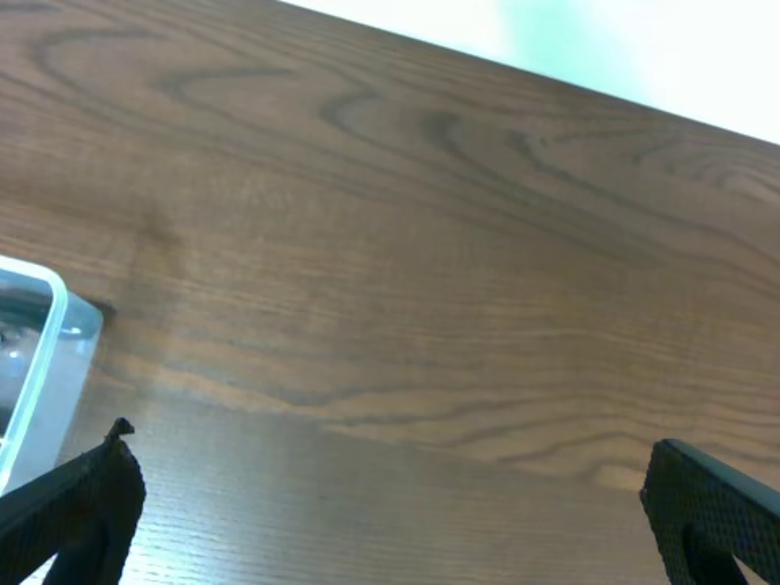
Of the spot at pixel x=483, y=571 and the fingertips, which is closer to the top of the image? The fingertips
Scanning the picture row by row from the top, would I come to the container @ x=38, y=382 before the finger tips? Yes
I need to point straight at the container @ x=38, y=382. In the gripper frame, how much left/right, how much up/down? Left 20 cm and down 10 cm
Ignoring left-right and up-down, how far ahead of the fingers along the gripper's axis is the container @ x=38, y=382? 17 cm
